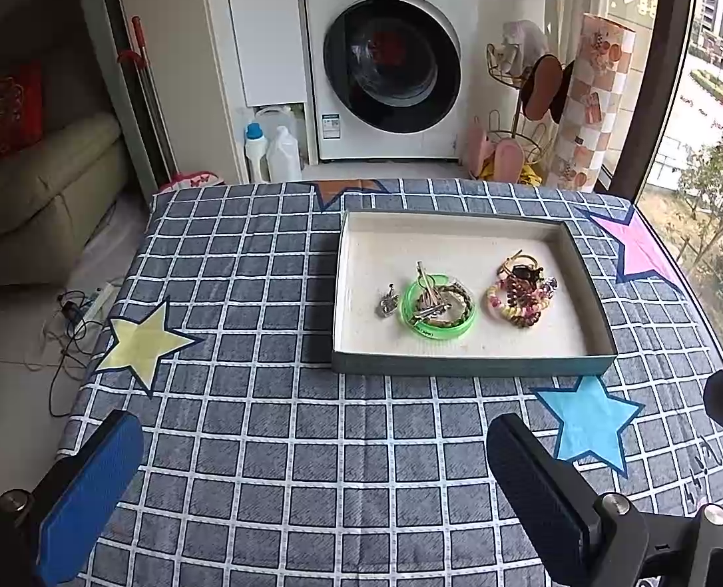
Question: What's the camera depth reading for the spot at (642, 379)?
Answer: 37.3 cm.

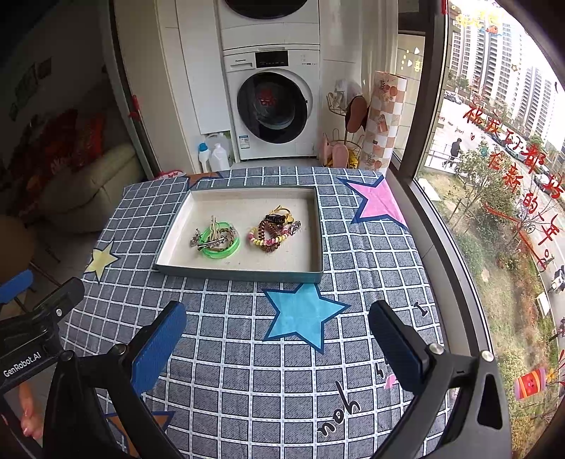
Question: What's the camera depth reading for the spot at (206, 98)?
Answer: 118.5 cm.

